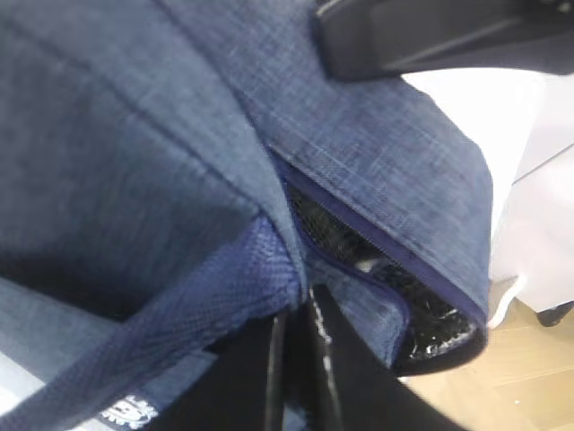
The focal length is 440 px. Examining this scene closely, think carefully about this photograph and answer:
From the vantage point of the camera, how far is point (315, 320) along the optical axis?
0.343 feet

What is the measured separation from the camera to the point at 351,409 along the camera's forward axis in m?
0.070

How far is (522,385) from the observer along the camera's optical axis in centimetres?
125.8

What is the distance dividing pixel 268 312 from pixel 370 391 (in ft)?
0.106

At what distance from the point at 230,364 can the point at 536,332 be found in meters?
1.547

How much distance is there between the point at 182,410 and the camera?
0.071 m

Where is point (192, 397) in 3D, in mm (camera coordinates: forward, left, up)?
(75, 16, -33)

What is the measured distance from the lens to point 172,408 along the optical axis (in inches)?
2.83

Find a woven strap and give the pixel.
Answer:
(171, 333)

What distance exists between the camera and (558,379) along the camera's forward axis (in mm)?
1311

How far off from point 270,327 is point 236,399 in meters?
0.026

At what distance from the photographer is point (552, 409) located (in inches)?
49.31

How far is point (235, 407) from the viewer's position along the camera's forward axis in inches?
2.79

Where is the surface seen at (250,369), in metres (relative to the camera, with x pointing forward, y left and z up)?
(0.084, 0.007, -0.032)

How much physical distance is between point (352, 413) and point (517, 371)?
144.7 cm

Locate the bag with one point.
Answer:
(135,162)
